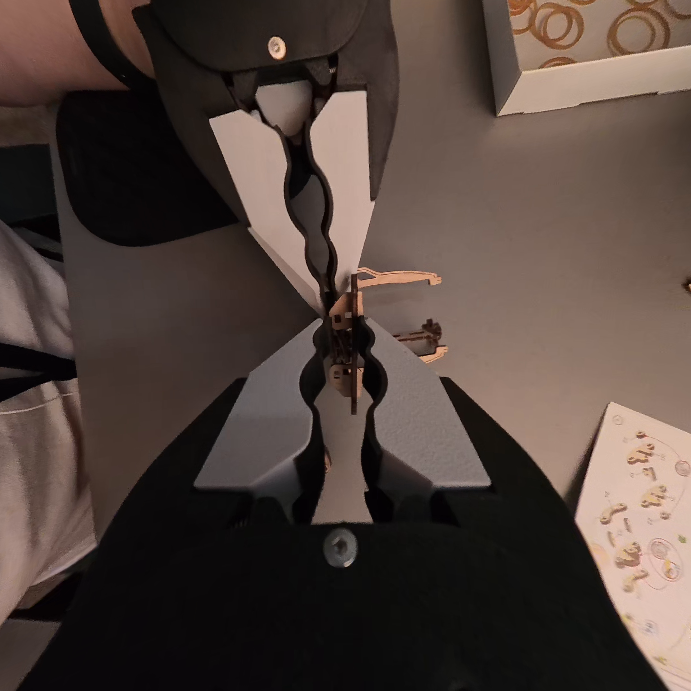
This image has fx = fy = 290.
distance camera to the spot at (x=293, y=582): 46 mm.
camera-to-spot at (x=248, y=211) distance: 130 mm.
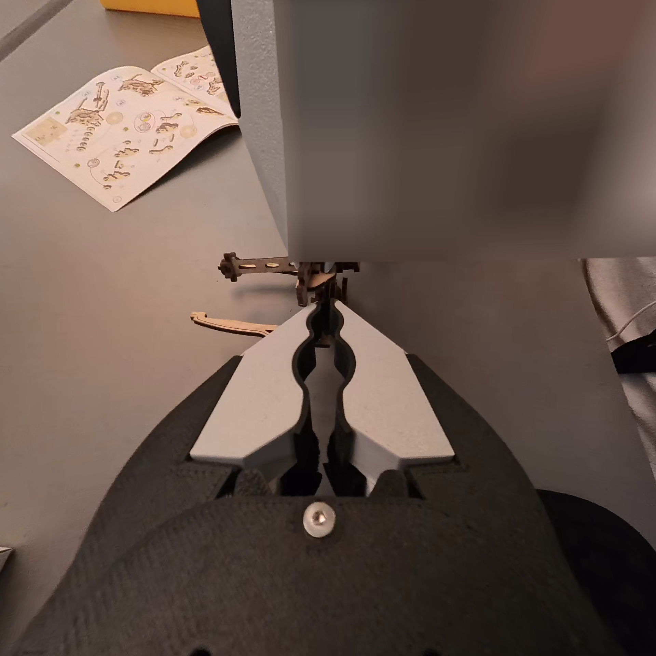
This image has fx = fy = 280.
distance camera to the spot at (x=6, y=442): 148 mm.
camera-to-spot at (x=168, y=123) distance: 250 mm.
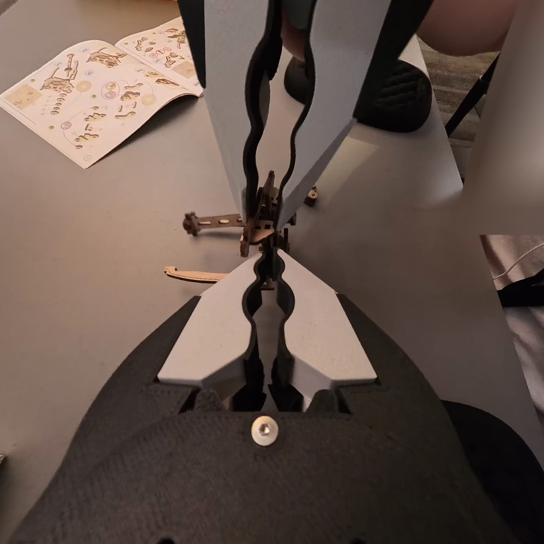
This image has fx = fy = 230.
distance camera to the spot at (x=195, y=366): 68 mm.
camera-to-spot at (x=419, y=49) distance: 356 mm.
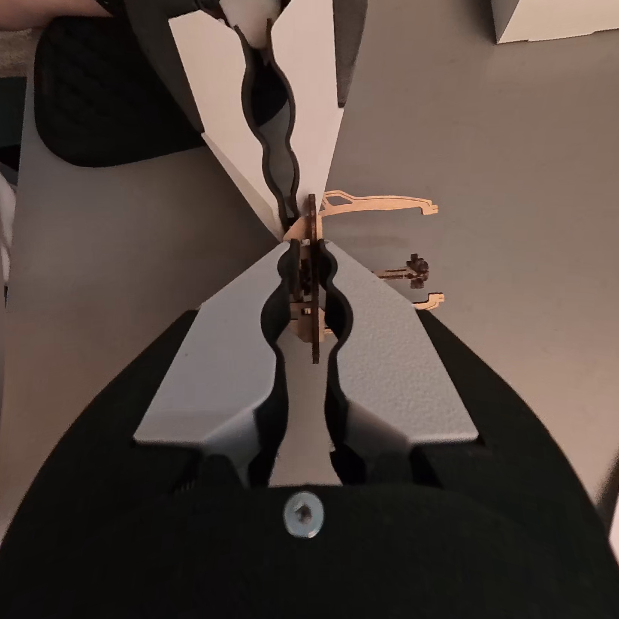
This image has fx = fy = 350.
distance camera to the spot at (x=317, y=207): 159 mm.
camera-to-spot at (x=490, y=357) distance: 196 mm.
